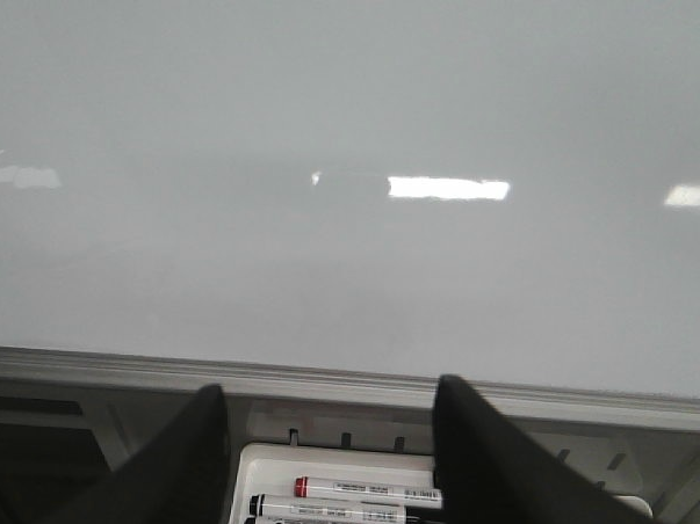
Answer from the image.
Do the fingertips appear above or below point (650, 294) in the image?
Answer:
below
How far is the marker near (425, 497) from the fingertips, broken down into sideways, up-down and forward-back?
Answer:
7.0 cm right; 23.4 cm down; 23.2 cm forward
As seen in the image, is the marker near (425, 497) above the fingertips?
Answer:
no
